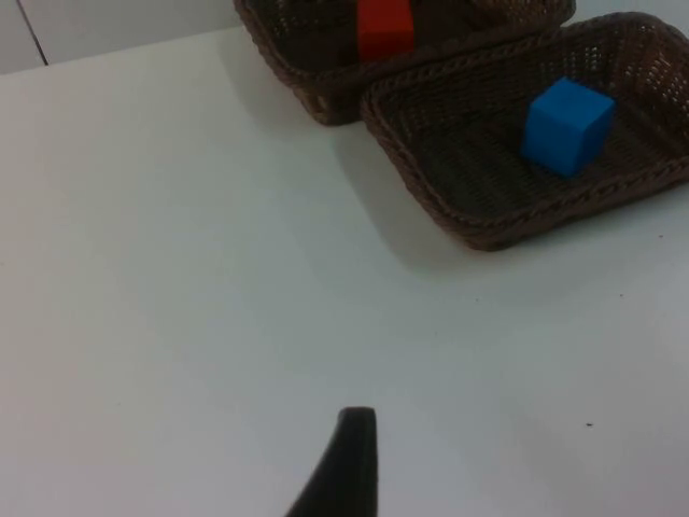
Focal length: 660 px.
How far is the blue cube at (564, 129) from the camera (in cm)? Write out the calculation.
True size ≈ 7.0 cm
Edge pixels: (548, 168), (584, 86)
Size in the image = √((584 - 548)² + (168 - 86)²) = 90 px
Distance from the camera = focal length · true size / size in the image = 660 · 7.0 / 90 = 51.3 cm
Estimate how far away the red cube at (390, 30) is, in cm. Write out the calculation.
True size ≈ 4.9 cm
Edge pixels: (357, 30), (412, 30)
Size in the image = 412 - 357 = 55 px
Distance from the camera = focal length · true size / size in the image = 660 · 4.9 / 55 = 58.8 cm
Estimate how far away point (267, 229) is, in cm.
54.1
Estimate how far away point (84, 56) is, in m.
0.710
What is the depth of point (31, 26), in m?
0.671
